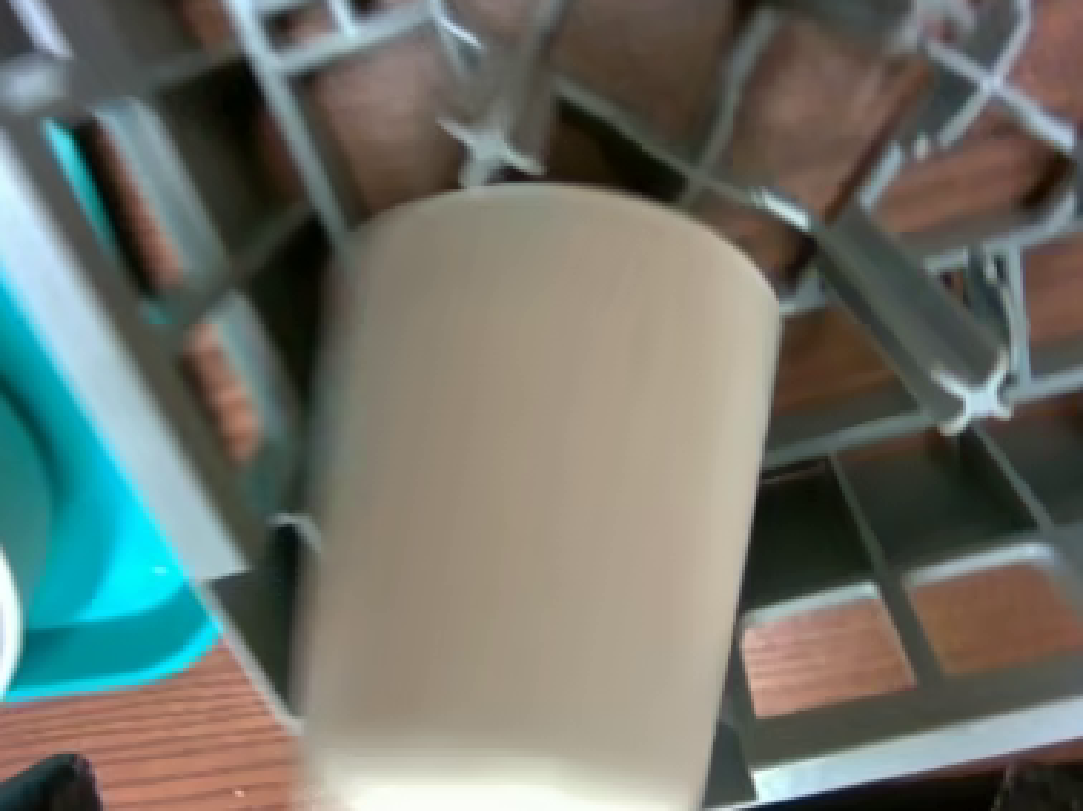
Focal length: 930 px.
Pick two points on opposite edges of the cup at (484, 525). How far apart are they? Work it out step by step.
Actual size ≈ 6.4 cm
Endpoints: (314, 507), (747, 555)
Apparent size = √((747 − 314)² + (555 − 507)²) = 436 px
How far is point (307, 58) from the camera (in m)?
0.179
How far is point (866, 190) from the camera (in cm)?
18.9
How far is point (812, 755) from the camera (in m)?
0.154
